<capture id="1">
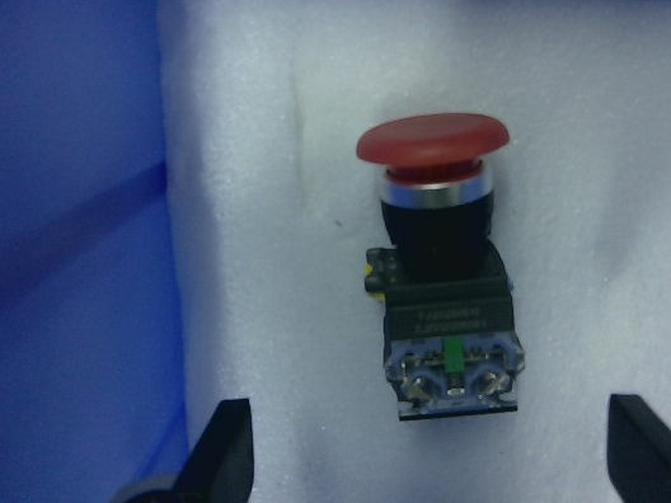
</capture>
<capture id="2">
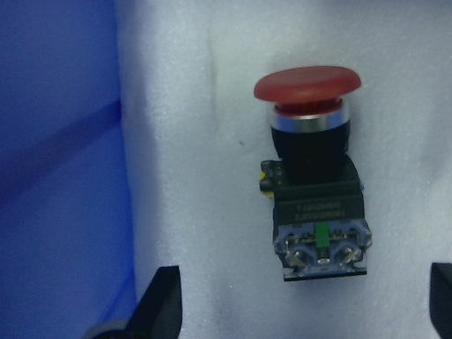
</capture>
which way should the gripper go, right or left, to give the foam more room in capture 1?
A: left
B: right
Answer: A
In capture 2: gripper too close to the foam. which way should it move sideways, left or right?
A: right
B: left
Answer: B
